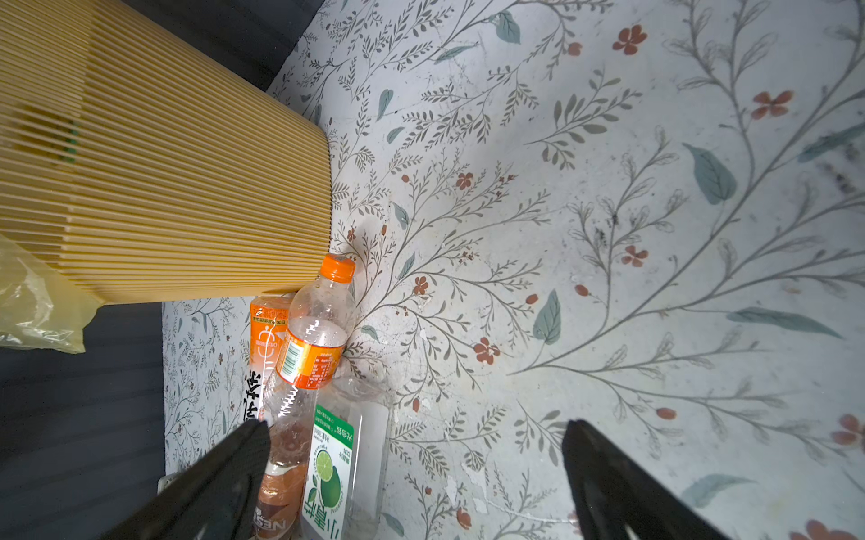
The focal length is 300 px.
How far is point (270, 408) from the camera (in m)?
0.28
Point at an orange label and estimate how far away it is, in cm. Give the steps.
Pixel: (307, 362)
Edge pixels: (280, 354), (334, 370)
Size in the image = √((334 - 280)² + (370 - 354)²) = 56 px
Real size ≈ 5.0 cm
Depth = focal length · real size / size in the image = 300 · 5.0 / 56 = 26.8 cm
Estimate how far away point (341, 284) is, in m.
0.28
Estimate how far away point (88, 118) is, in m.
0.19
